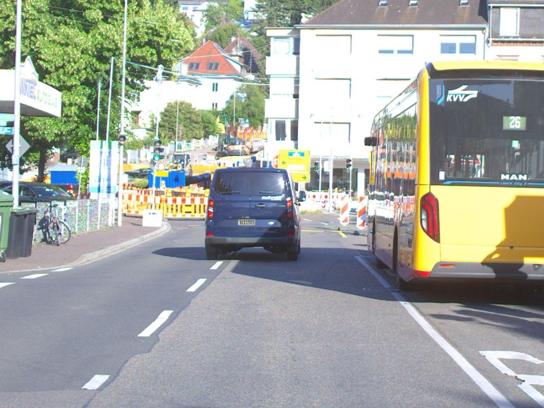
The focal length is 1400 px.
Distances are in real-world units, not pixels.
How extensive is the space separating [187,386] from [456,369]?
2.51 m

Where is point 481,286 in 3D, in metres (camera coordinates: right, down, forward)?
(2.97, 1.16, 19.90)

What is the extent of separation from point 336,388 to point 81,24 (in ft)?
172

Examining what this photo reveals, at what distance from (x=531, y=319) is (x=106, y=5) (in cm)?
4613

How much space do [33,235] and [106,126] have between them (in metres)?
33.8

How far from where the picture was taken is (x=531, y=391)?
11.0 m

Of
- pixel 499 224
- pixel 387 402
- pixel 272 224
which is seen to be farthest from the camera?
pixel 272 224

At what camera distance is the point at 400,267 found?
22896mm

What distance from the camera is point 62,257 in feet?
98.5

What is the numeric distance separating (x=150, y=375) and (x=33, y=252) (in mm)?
18403

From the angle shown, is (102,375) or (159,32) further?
(159,32)

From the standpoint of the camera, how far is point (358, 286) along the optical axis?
72.7 ft

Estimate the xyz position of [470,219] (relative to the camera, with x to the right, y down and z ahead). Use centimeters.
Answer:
(259, 21, 1829)

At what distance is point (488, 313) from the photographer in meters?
17.9

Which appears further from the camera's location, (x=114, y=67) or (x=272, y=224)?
(x=114, y=67)

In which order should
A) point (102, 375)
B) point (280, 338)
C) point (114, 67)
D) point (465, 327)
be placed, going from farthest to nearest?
1. point (114, 67)
2. point (465, 327)
3. point (280, 338)
4. point (102, 375)

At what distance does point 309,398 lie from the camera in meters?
10.6

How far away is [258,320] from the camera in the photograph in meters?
16.7

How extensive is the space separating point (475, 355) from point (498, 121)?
546cm

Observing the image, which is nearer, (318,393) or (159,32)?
(318,393)

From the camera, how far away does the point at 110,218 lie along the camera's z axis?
150 feet

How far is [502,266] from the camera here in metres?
18.0

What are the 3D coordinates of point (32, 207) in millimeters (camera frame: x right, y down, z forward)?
(-5018, 69, 29570)
